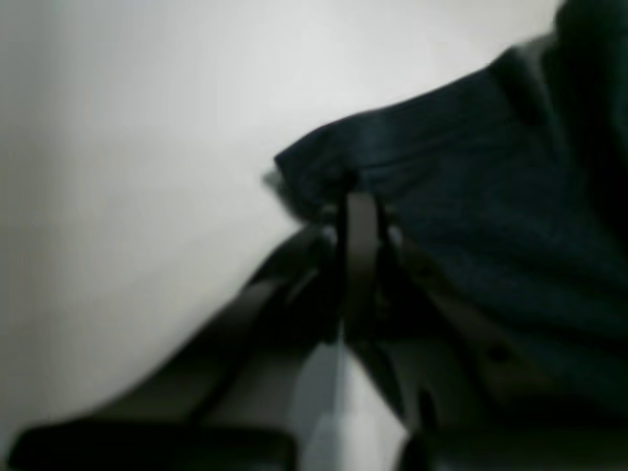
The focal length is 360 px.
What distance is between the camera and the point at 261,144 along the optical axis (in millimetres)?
138

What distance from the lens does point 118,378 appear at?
0.406 feet

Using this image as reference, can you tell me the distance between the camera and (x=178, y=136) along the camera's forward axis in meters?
0.14

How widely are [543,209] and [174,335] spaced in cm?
14.4

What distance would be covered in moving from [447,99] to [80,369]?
0.16 m

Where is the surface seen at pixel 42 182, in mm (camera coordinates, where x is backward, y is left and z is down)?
(-137, 97, -19)

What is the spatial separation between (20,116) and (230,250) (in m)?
0.09

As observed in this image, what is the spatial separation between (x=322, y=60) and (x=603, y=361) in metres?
0.16

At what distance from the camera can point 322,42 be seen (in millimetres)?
144

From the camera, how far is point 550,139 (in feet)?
0.44

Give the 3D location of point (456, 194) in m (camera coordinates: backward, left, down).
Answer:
(-0.130, -0.054, -0.016)

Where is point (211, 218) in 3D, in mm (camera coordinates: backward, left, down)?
(-133, 36, -6)

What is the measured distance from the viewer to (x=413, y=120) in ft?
0.44

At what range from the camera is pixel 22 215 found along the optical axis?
0.444 ft

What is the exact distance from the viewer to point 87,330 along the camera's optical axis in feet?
0.42

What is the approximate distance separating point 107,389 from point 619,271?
18.9 centimetres

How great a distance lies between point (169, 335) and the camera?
0.412 feet

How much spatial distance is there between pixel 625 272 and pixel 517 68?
3.59 inches
